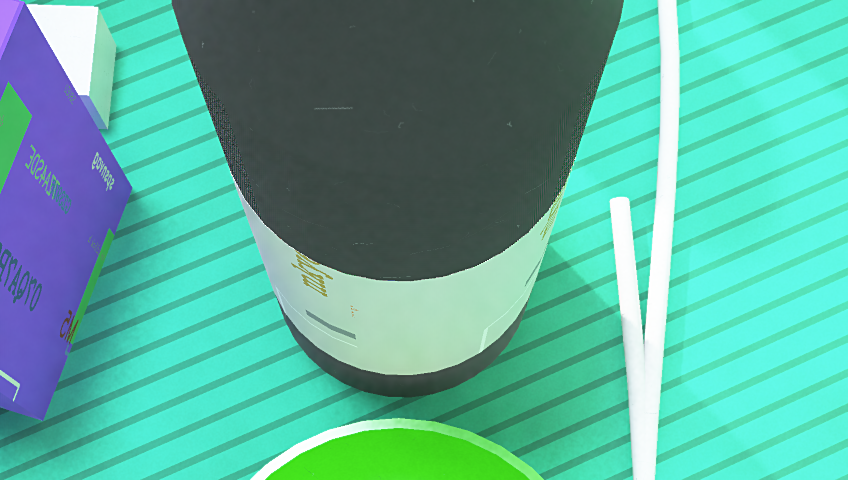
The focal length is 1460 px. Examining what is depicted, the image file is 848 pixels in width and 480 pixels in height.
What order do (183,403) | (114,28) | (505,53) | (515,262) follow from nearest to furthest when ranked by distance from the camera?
(505,53), (515,262), (183,403), (114,28)

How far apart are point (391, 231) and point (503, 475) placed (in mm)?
173

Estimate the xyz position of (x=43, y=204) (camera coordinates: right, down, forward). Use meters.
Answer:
(-0.111, -0.010, 0.424)

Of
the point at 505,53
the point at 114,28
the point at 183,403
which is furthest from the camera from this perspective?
the point at 114,28

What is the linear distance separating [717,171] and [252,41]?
0.290 meters

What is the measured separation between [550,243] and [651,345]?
5.0cm

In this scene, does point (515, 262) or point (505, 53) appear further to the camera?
point (515, 262)

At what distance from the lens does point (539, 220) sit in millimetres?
346

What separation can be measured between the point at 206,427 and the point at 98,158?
3.81 inches

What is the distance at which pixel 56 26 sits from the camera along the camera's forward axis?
1.615 feet

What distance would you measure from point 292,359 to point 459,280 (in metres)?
0.156

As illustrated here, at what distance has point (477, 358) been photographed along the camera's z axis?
46.2cm

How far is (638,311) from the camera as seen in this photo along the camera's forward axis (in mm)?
494

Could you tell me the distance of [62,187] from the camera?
0.436m

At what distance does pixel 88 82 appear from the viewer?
0.487 metres

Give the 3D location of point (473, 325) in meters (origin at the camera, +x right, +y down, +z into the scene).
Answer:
(0.014, 0.024, 0.408)

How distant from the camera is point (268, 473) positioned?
44.8 centimetres

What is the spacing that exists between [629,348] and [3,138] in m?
0.219

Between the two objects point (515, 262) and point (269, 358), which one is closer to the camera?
point (515, 262)

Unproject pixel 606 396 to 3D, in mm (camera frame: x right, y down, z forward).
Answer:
(61, 53, 491)

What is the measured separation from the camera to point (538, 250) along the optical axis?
38.7cm

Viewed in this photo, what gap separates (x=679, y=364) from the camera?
1.623ft
